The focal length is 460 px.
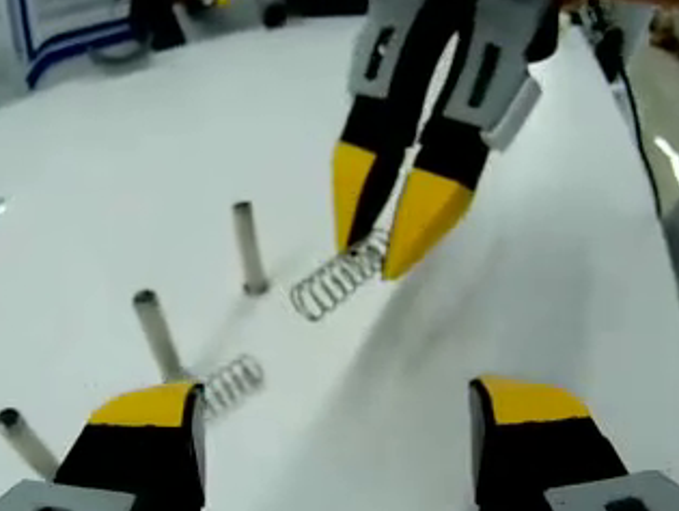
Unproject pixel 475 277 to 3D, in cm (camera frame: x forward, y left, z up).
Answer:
(27.4, -8.3, -1.5)

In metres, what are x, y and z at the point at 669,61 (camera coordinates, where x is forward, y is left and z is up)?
(3.848, -3.789, 1.979)

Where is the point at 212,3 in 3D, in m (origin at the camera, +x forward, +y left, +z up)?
(1.263, 0.413, 0.795)

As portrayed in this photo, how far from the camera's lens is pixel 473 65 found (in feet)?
0.52

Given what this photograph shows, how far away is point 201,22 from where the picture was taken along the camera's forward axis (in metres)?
1.34

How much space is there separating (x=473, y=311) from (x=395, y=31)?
15.5 centimetres

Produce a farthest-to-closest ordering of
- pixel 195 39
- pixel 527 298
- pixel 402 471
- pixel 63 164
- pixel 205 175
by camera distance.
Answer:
pixel 195 39, pixel 63 164, pixel 205 175, pixel 527 298, pixel 402 471

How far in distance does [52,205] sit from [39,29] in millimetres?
1991

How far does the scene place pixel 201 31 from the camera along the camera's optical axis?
4.424 feet

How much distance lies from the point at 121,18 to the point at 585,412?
265.6 centimetres

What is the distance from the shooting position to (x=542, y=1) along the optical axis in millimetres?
141

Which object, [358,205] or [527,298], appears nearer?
[358,205]

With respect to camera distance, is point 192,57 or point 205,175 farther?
point 192,57

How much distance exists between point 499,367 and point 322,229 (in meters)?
0.16

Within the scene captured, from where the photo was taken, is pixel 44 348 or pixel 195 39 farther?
pixel 195 39

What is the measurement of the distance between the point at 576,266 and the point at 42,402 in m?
0.32

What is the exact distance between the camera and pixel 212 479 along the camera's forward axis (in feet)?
0.56

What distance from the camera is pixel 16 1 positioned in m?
1.48

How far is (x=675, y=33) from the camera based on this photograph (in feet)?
12.09

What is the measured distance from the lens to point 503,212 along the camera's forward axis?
0.33 metres

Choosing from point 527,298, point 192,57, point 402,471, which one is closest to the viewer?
point 402,471

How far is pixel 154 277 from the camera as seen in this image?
0.29 metres

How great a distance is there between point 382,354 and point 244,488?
96 mm
